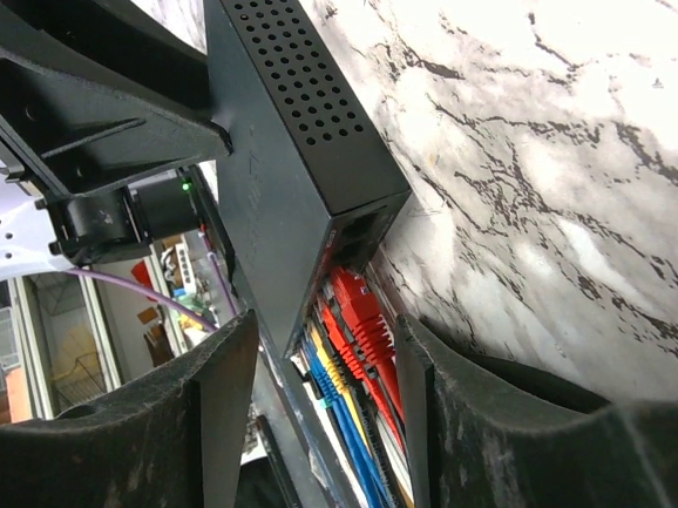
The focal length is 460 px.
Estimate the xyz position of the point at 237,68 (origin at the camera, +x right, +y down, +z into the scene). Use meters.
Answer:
(-0.033, -0.061, 0.151)

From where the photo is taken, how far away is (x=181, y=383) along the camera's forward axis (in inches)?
3.44

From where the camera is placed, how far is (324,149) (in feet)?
0.414

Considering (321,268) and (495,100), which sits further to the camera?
(321,268)

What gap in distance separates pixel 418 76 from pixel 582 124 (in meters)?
0.045

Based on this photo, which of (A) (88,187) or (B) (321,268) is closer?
(B) (321,268)

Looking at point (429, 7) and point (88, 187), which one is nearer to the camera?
point (429, 7)

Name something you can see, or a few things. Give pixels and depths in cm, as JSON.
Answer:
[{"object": "plugs", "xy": [358, 306], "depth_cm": 14.9}]

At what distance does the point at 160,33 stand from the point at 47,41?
0.153ft

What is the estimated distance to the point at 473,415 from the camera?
6.7 centimetres

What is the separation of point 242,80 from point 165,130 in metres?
0.058

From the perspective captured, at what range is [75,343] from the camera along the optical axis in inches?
84.55

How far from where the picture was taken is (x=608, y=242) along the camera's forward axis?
0.250ft

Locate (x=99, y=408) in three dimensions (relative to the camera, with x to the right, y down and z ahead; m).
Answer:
(-0.039, 0.025, 0.074)

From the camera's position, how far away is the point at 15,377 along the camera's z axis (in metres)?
2.014

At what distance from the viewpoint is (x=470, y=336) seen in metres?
0.123

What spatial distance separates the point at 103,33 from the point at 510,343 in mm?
209

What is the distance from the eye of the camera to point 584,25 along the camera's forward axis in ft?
0.223
